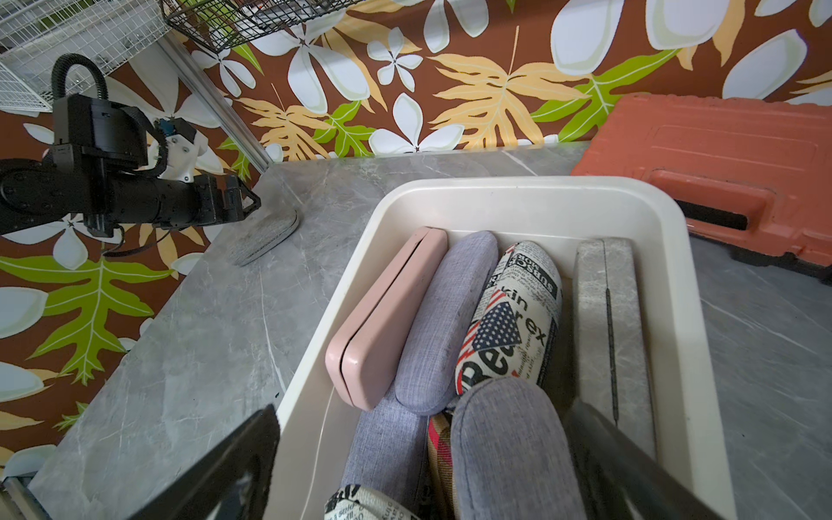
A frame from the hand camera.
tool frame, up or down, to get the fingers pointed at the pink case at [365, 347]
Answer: down
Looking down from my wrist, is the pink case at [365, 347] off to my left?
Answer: yes
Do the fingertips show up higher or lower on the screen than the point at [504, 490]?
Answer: higher
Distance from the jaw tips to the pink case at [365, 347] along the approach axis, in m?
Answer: roughly 0.088 m
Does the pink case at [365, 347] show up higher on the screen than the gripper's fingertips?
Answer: yes
